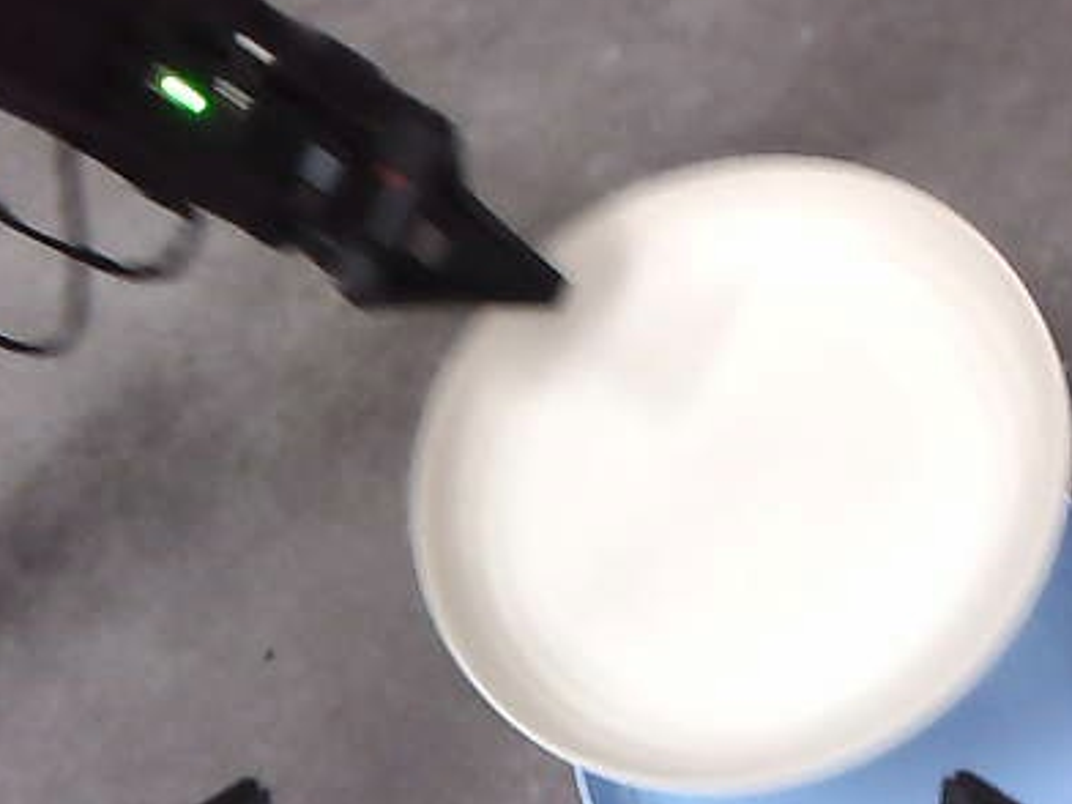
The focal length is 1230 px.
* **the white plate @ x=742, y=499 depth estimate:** 14.6 inches
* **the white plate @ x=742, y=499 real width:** 7.5 inches
